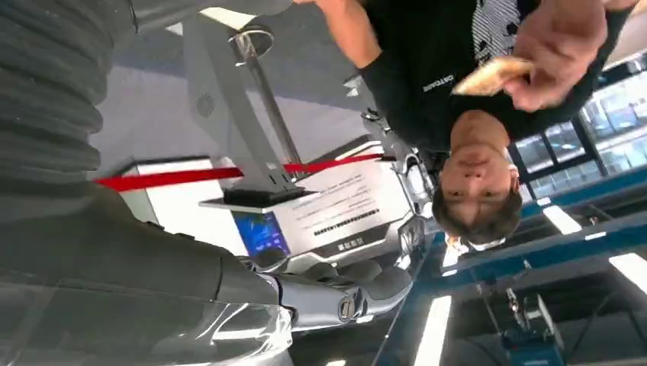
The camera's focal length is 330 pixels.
Report the depth value at point <534, 329>.
Answer:
Depth: 5.7 ft.
how far away is point <412, 180> from the camera in this shot
Answer:
Somewhere near 6.5 ft.
what's the real distance point <416, 164> to point <534, 329>
Answer:
Best guess: 3.6 ft.
What's the camera's distance to point <416, 164>?
Answer:
Roughly 6.5 ft from the viewpoint.
